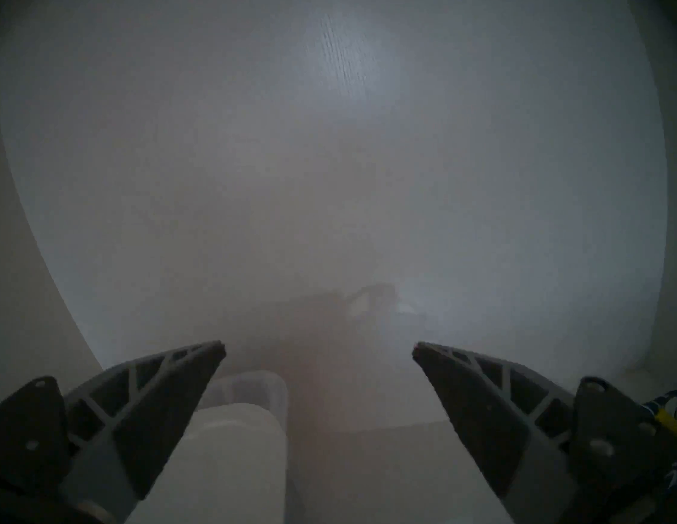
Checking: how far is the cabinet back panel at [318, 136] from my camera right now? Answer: 31.2 cm
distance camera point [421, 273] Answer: 36.2 cm
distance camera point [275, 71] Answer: 29.0 cm
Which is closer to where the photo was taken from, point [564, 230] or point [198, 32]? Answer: Point [198, 32]
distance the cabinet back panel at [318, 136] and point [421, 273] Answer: 20.2 cm
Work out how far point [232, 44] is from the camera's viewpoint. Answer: 28.0 cm
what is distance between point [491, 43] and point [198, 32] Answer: 31.1 cm
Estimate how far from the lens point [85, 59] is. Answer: 28.7 cm
